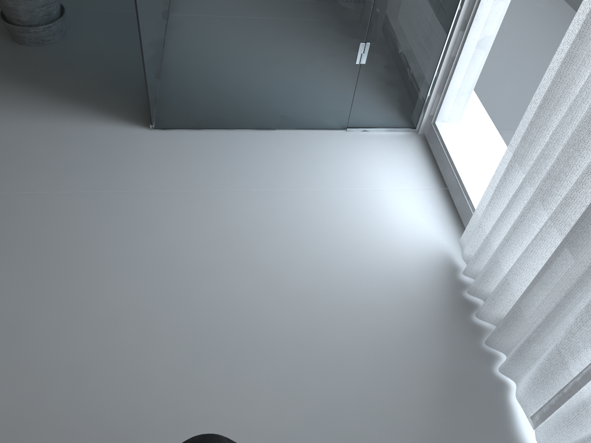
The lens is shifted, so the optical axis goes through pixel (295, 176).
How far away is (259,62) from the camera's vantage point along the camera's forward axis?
1.97 metres

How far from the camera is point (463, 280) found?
176 centimetres

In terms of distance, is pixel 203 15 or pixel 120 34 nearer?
pixel 203 15

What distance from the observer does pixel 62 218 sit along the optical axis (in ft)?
5.84

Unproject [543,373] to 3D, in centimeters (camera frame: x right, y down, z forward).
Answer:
(65, 51, 133)

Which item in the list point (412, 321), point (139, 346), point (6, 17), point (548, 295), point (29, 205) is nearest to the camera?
point (548, 295)

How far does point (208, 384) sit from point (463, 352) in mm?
775

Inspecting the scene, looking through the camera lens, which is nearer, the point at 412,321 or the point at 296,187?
the point at 412,321

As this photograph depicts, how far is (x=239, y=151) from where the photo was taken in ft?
6.93

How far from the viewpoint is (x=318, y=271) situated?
1.73m

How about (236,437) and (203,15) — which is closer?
(236,437)

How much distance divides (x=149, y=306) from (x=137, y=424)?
13.6 inches

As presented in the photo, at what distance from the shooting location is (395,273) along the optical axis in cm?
176

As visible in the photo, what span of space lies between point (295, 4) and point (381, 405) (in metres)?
1.34

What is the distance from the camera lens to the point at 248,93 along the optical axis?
81.6 inches

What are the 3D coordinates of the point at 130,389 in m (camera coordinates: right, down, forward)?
(-0.45, 0.58, 1.40)

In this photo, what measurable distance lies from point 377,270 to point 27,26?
6.53ft

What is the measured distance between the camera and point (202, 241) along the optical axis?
5.81ft

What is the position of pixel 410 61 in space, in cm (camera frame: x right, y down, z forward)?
(46, -46, 205)

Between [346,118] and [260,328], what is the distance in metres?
1.03

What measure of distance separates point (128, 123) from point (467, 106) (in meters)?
1.40

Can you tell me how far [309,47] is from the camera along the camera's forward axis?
195 cm

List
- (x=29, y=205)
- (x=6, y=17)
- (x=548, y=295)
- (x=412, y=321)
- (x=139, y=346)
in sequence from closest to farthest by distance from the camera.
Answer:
(x=548, y=295)
(x=139, y=346)
(x=412, y=321)
(x=29, y=205)
(x=6, y=17)
